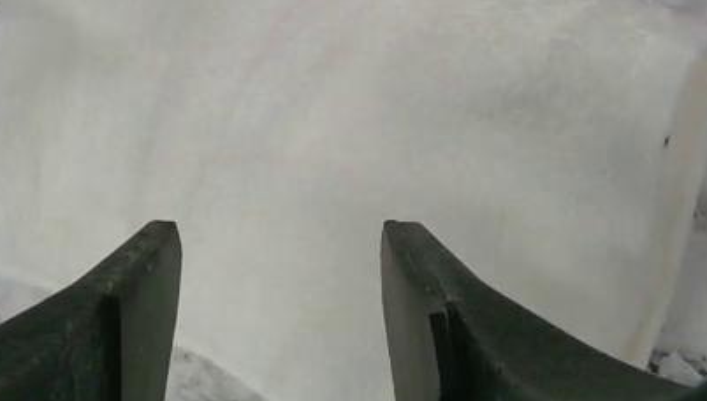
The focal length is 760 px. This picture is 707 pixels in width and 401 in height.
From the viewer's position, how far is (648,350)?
0.717ft

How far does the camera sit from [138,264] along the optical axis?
0.376 feet

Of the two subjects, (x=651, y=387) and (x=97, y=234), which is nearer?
(x=651, y=387)

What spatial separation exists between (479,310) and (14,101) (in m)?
0.298

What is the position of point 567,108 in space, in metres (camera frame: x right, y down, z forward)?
(0.058, -0.026, 0.211)

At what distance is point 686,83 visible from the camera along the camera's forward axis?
0.633ft

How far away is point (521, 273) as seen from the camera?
230 mm

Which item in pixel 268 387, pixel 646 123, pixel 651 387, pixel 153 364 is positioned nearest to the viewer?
pixel 651 387

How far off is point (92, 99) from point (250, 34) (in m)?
0.083

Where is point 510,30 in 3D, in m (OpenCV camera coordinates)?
(0.044, -0.048, 0.216)

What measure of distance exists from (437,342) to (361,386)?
17.2 centimetres

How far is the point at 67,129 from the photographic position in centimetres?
32.2

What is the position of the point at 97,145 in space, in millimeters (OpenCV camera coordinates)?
(-108, -23, 314)

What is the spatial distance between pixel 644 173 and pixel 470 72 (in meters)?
0.057

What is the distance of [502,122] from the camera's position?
8.84 inches

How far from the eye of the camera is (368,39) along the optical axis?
0.821 ft

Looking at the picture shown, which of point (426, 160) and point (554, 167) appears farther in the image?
point (426, 160)

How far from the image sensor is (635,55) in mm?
197

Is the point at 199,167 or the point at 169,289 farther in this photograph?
the point at 199,167

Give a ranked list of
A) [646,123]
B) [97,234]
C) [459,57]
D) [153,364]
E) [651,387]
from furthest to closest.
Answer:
[97,234] → [459,57] → [646,123] → [153,364] → [651,387]

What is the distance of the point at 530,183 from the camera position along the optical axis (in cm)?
22.3

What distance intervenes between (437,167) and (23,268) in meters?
0.204

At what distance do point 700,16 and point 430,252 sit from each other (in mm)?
141
